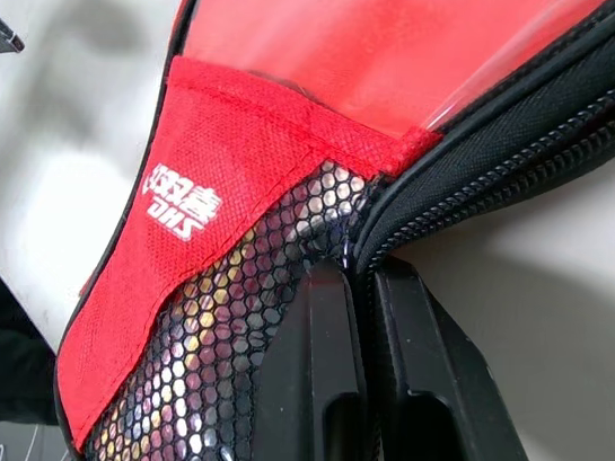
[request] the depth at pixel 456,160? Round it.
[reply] Around 0.07 meters.
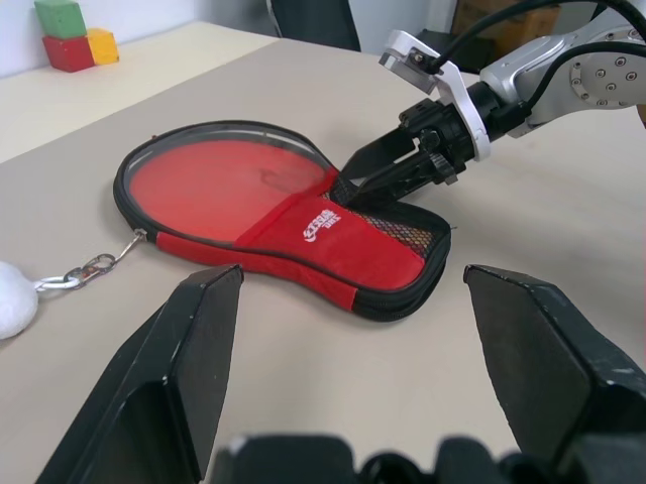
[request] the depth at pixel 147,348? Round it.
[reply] Around 0.06 meters.
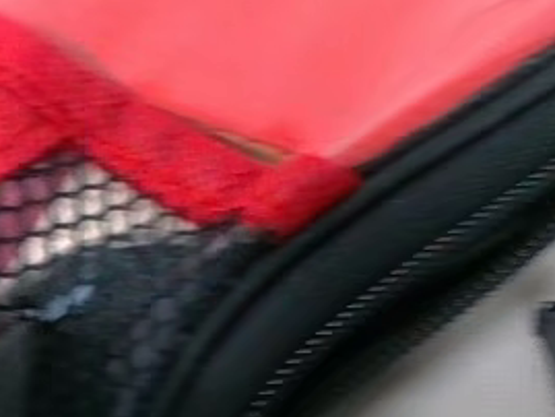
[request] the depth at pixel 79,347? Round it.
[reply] Around 0.09 meters.
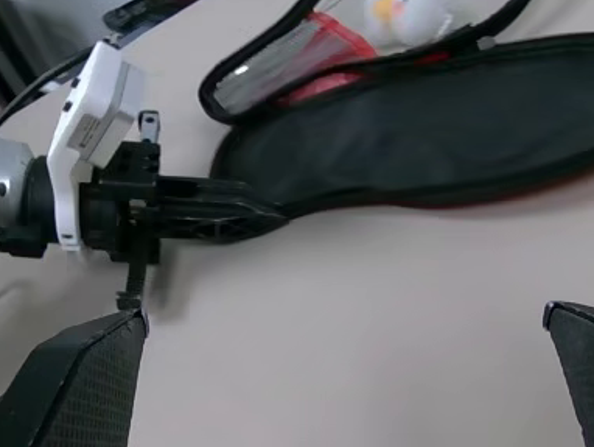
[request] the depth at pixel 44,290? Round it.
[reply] Around 0.37 meters.
